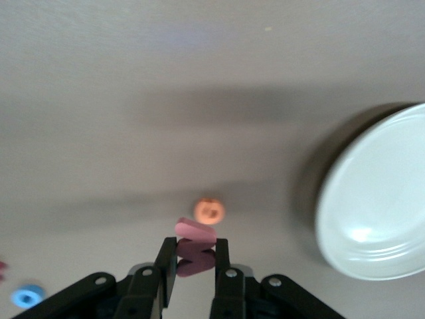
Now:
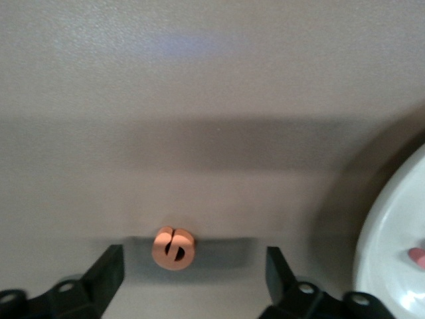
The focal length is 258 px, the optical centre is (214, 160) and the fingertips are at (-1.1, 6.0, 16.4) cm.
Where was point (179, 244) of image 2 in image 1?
[211, 208]
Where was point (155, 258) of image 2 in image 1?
[197, 218]
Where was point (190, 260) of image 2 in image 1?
[222, 216]
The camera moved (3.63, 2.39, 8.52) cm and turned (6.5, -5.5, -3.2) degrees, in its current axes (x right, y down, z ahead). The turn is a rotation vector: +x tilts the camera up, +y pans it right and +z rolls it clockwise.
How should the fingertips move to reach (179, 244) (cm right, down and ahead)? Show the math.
Same point in image 1: (211, 208)
Lens distortion: small
With the camera's turn undone = (211, 208) rotated by (-6.5, 5.5, 3.2) degrees = (232, 240)
Disparity in x = 232 − 179 = 53 px
Pixels from centre = 232 − 214 = 18 px
Depth = (focal length × move right − pixels from centre × move ahead) ÷ disparity = (258 × 3.63 − 18 × 8.52) ÷ 53 = (936.54 − 153.36) ÷ 53 = 783.18 ÷ 53 = 14.8 cm
Right of the camera = (x − centre x) × depth ÷ focal length = (179 − 214) × 14.8 ÷ 258 = -2.0 cm
Down from the camera = (y − centre y) × depth ÷ focal length = (244 − 160) × 14.8 ÷ 258 = 4.8 cm
From the fingertips = (right, down, depth) − fingertips = (-2.0, 4.8, 14.8) − (-1.1, 6.0, 16.4) = (-0.9, -1.2, -1.6) cm
If I closed now, would that point be between the fingertips? maybe
